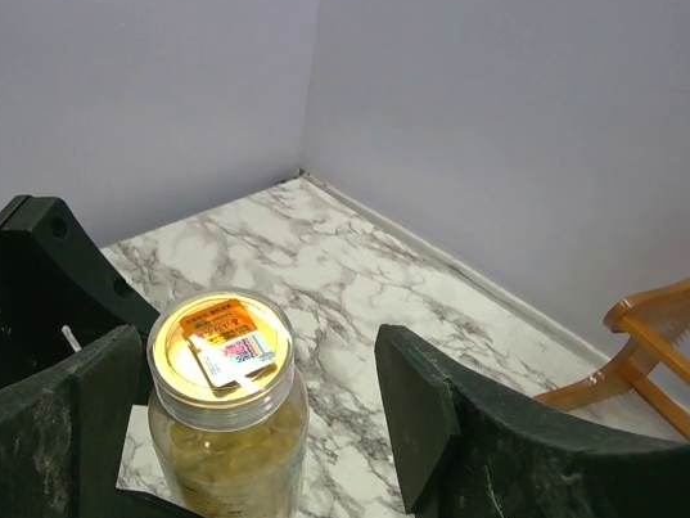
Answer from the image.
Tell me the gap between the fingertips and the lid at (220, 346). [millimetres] approx. 18 millimetres
